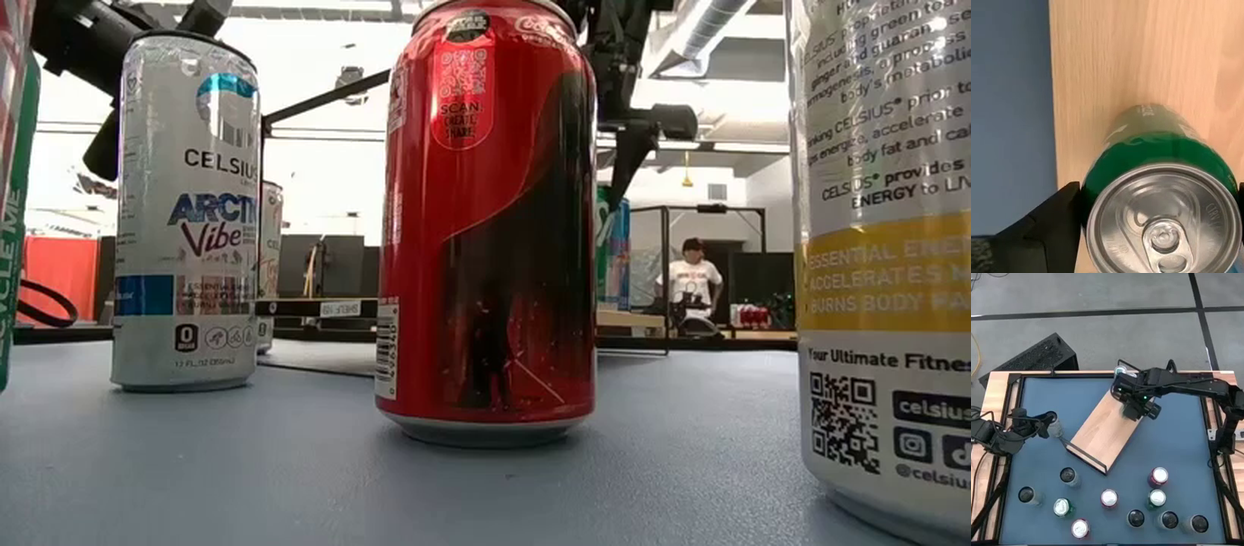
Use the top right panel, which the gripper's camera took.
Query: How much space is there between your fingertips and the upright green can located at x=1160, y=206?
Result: 0.020 m.
